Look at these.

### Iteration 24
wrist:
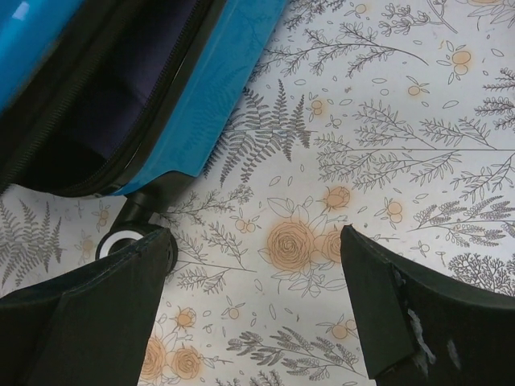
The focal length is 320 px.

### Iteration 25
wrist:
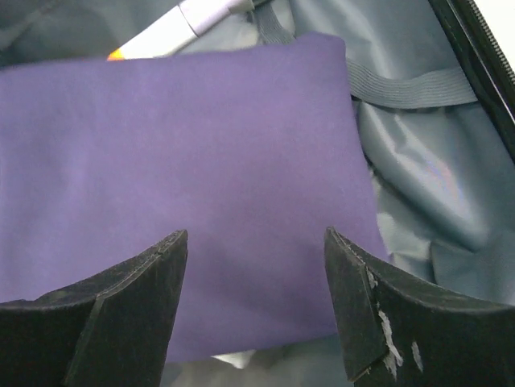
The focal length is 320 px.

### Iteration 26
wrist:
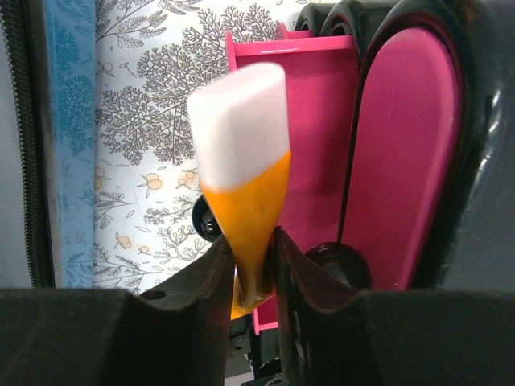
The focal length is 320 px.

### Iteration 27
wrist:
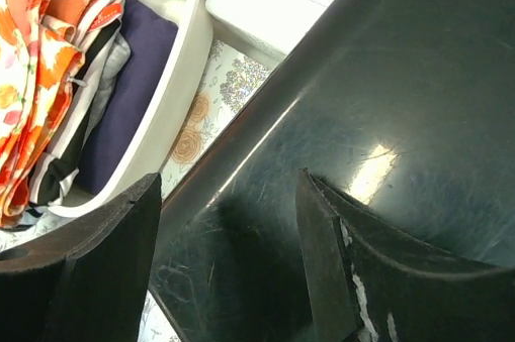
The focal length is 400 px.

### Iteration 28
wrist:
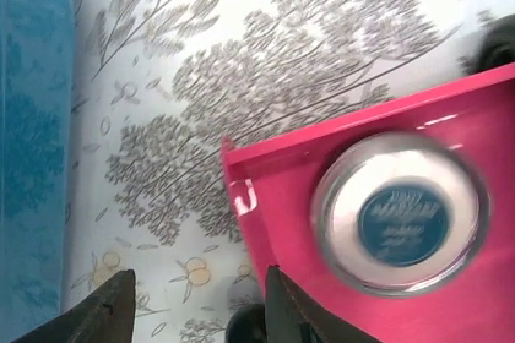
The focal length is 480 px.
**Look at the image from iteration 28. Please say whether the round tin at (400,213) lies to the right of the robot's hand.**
yes

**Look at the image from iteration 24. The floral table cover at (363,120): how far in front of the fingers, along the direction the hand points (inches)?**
About 5.4 inches along the axis.

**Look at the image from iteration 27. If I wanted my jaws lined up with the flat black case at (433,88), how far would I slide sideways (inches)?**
Looks like 2.9 inches right.

